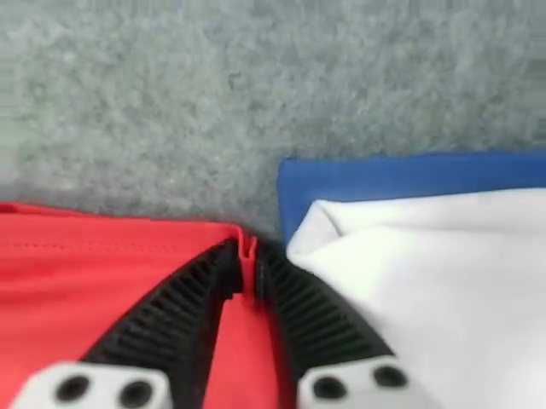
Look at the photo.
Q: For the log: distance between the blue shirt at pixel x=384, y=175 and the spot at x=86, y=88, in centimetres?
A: 8.4 centimetres
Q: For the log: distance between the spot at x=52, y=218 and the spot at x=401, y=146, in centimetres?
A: 10.4 centimetres
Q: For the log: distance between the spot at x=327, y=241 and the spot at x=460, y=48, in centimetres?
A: 6.1 centimetres
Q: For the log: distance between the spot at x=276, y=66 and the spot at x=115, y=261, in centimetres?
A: 7.5 centimetres
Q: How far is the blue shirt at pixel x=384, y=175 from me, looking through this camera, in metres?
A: 0.101 metres
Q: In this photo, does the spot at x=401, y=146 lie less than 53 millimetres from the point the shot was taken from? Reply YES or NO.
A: NO
